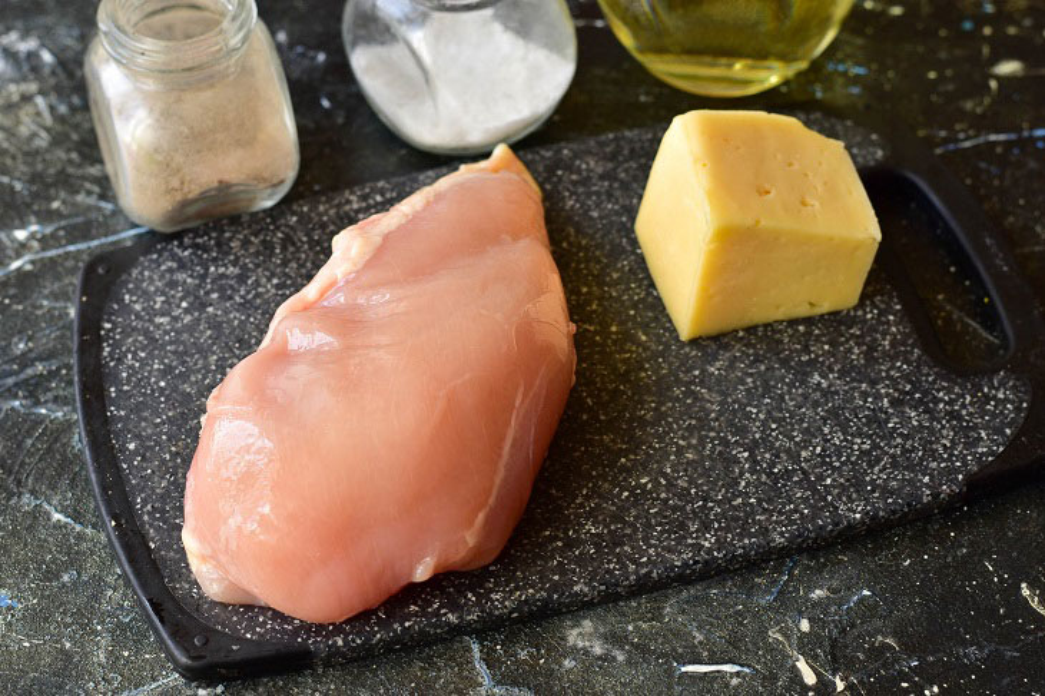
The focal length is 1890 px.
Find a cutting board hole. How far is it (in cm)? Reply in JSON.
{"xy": [936, 278], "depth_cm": 64.5}
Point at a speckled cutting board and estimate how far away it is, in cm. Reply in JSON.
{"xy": [621, 421], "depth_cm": 58.5}
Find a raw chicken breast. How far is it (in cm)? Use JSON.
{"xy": [388, 404], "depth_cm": 54.0}
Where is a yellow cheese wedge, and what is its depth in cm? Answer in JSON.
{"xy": [753, 222], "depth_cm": 57.5}
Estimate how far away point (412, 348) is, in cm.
55.0
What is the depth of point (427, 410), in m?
0.541
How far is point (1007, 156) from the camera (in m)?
0.688
